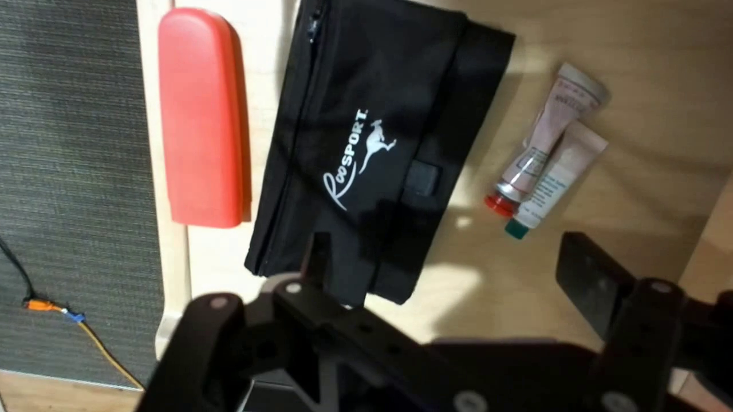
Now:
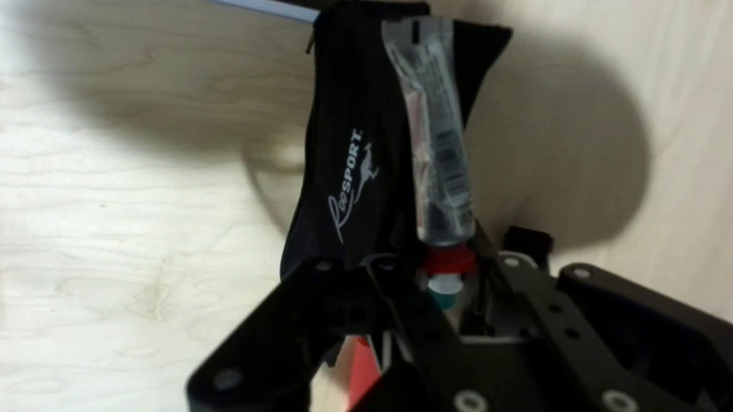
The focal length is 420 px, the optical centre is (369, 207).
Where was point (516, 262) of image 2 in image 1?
on the gripper
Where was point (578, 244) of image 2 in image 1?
out of view
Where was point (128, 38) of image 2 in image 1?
out of view
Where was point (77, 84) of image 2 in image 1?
out of view
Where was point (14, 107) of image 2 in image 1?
out of view
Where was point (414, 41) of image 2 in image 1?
moved
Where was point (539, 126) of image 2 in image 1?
out of view
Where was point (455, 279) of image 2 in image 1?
moved
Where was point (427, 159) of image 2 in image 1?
moved
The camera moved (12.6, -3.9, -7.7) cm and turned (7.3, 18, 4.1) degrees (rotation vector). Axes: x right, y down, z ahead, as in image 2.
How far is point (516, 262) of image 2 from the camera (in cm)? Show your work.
In image 1: it moves with the camera, so can't triangulate
Depth ≈ 13.1 cm
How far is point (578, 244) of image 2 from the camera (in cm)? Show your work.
In image 1: out of view, so can't triangulate
Depth ≈ 30.9 cm
